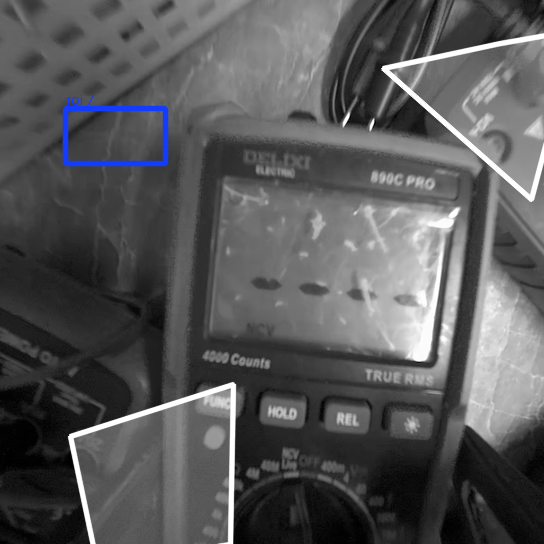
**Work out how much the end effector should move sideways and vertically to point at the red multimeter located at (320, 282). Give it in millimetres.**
right 1 millimetre and up 53 millimetres

